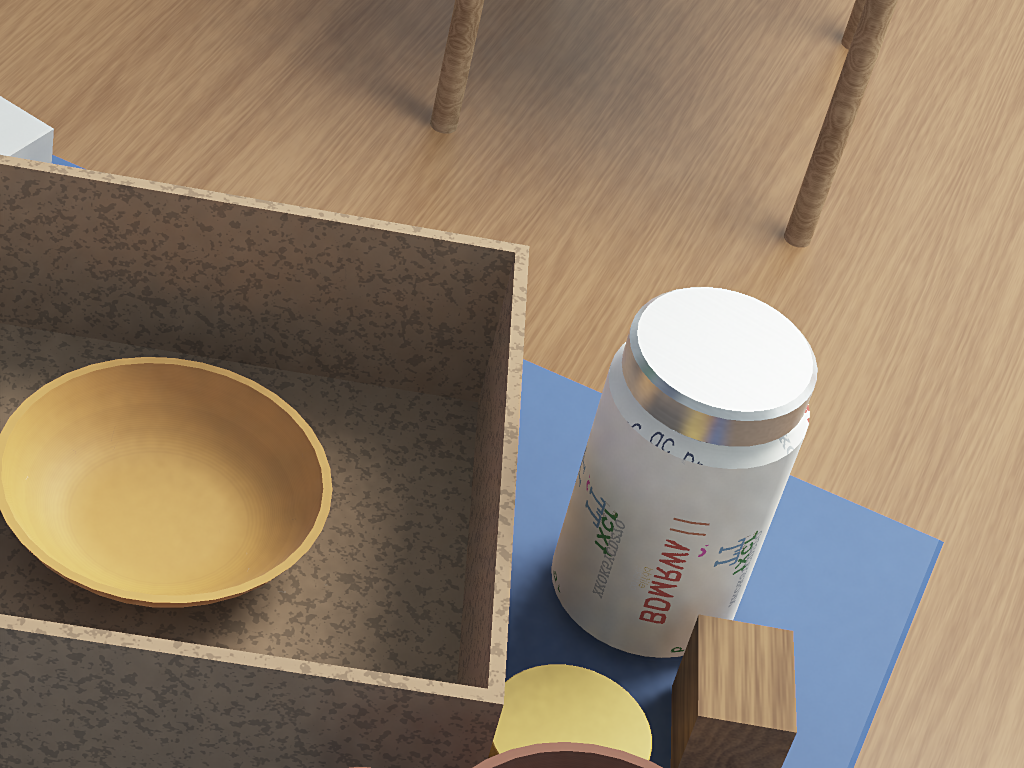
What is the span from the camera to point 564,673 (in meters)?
0.700

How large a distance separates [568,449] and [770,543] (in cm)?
8.0

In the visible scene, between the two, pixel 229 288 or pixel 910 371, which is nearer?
pixel 229 288

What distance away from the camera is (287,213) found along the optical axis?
772mm

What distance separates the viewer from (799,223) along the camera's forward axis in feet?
7.550

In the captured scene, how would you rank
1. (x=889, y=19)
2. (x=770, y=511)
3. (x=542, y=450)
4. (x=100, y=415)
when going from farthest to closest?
(x=889, y=19) → (x=542, y=450) → (x=100, y=415) → (x=770, y=511)

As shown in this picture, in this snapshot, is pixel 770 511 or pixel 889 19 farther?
pixel 889 19

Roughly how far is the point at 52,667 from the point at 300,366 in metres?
0.210

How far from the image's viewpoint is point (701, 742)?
2.318ft

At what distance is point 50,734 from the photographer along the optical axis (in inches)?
25.79

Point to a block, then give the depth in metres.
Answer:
(734, 697), 0.706 metres

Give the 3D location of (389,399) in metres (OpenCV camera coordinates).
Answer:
(-0.044, 0.006, 0.821)

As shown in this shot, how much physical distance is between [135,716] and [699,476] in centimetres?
18.2

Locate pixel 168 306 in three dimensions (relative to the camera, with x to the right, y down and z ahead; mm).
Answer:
(-120, -27, 803)

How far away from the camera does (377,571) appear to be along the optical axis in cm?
76.1

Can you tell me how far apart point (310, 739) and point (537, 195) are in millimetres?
1677

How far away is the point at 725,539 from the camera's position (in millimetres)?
716

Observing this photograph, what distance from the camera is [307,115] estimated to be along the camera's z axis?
2.325 m
